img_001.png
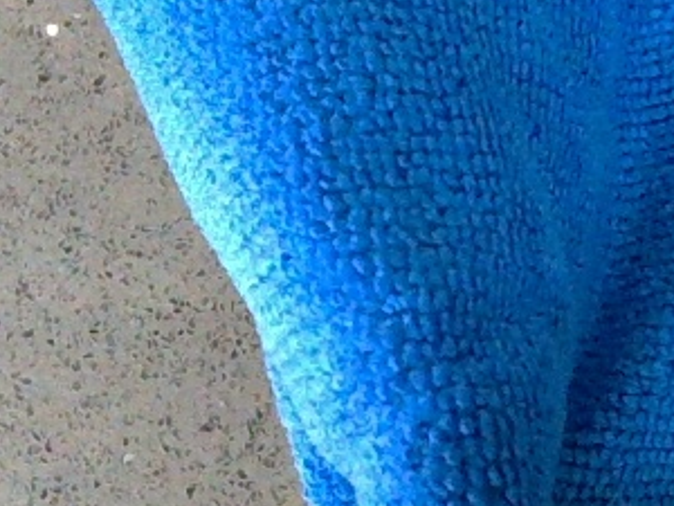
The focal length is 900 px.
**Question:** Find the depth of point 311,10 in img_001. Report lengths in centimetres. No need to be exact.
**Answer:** 9 cm

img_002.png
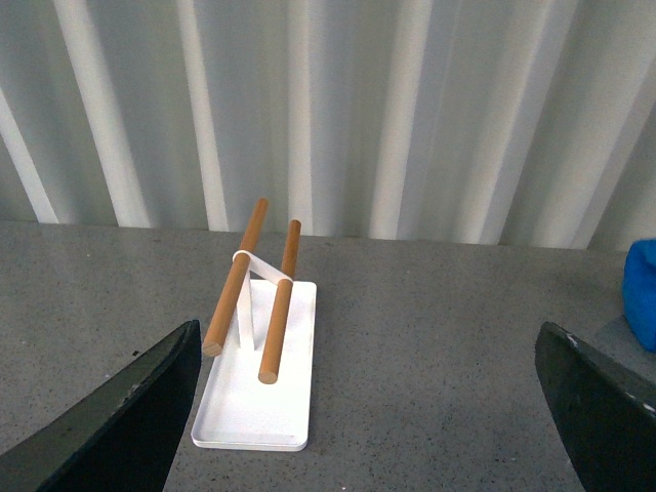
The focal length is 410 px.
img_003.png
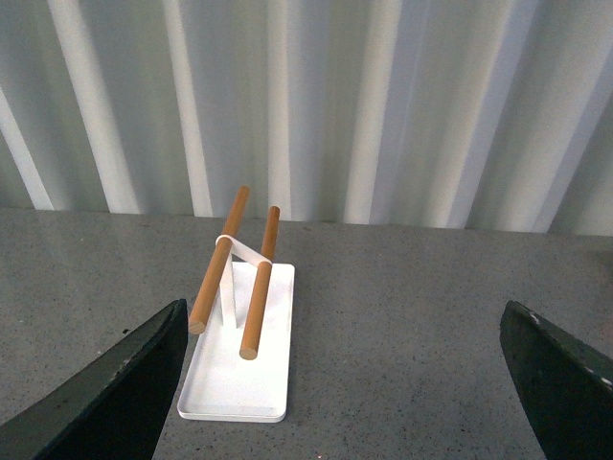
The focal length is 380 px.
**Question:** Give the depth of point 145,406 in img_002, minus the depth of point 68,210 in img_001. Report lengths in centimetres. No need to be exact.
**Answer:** -22 cm

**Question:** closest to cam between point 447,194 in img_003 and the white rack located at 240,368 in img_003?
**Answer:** the white rack located at 240,368 in img_003

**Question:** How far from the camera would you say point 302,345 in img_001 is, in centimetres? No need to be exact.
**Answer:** 8 cm

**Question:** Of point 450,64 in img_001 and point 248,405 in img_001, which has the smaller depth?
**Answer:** point 450,64 in img_001

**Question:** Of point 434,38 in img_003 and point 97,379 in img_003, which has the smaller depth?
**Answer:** point 97,379 in img_003

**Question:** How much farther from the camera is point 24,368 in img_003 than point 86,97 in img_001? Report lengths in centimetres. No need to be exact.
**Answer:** 11 cm

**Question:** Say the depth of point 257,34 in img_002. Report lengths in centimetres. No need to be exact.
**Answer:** 55 cm

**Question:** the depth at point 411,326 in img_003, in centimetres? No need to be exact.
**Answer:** 49 cm

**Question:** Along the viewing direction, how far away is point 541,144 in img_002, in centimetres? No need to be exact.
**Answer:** 63 cm

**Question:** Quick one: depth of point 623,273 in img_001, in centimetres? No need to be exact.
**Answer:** 11 cm

